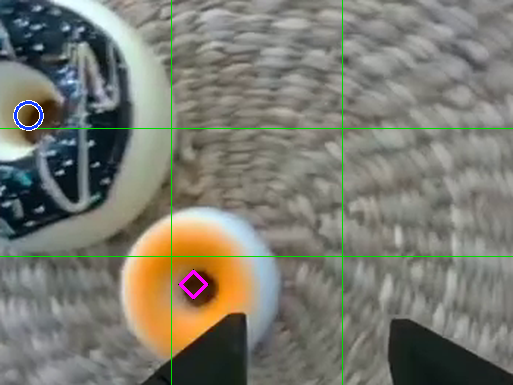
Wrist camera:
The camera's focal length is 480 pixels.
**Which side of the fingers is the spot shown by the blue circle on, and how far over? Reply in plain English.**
Close to 3.6 inches left.

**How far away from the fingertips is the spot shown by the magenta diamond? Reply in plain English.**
roughly 2.3 inches

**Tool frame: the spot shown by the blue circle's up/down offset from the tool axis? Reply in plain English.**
That's 1.8 inches up, gripper frame.

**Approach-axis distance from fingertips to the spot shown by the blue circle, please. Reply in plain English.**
About 2.4 inches along the axis.

